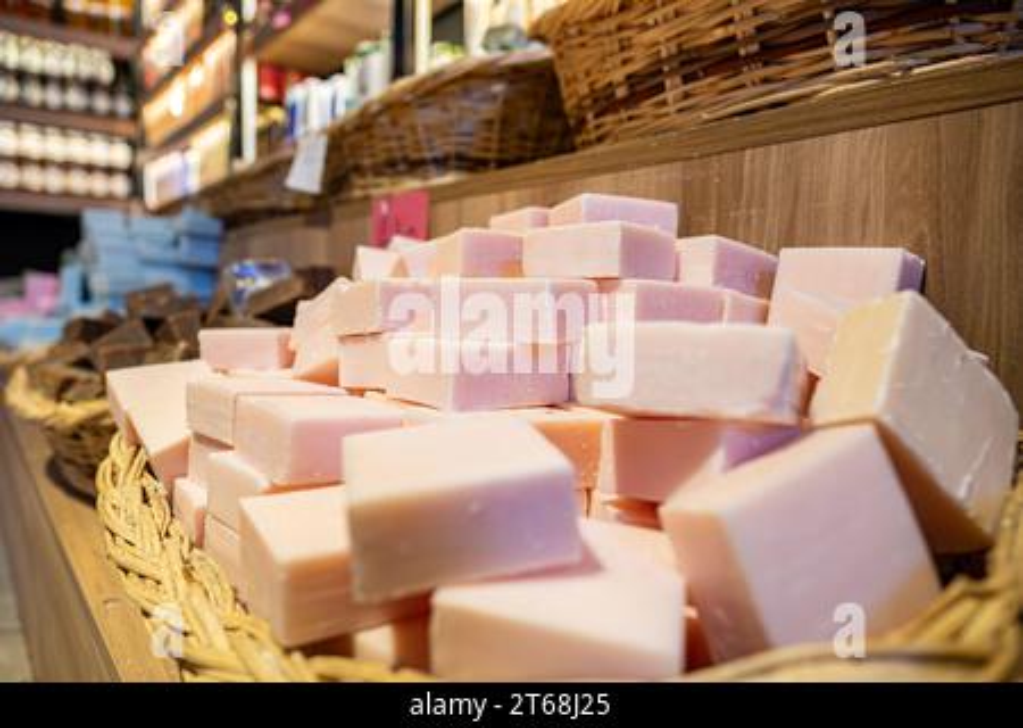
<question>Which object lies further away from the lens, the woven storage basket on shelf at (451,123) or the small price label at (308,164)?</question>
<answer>The small price label.</answer>
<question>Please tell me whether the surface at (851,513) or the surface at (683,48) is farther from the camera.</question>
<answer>The surface at (683,48).</answer>
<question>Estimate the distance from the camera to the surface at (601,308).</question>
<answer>~37.9 in.</answer>
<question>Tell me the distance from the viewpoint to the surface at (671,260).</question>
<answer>~39.2 in.</answer>
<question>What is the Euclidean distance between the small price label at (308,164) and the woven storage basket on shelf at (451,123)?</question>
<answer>~12.1 in.</answer>
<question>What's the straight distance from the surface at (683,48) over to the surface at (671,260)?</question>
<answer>~8.0 in.</answer>
